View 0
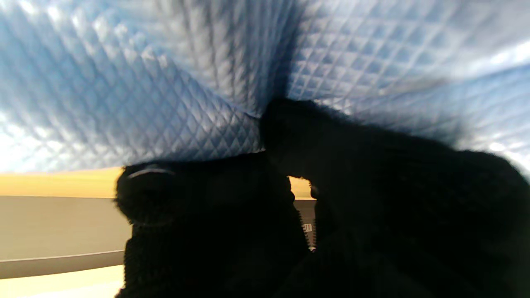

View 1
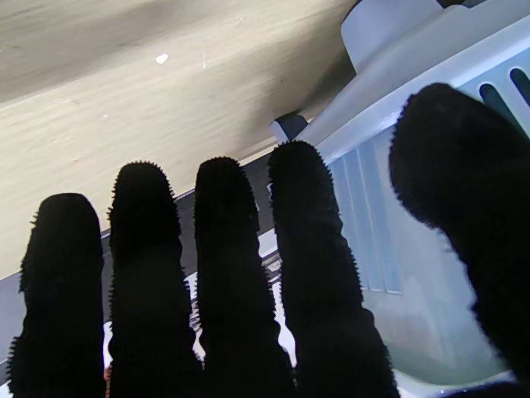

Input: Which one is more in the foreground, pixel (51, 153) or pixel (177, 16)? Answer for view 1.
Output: pixel (177, 16)
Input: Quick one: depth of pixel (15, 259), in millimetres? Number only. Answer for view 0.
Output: 380
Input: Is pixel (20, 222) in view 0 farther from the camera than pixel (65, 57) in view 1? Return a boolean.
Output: true
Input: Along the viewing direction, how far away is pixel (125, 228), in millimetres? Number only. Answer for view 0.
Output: 449
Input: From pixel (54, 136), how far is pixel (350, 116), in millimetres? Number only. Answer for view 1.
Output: 158
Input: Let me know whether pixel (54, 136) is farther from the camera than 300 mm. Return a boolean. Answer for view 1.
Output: false
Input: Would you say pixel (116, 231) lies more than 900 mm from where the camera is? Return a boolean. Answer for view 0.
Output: false
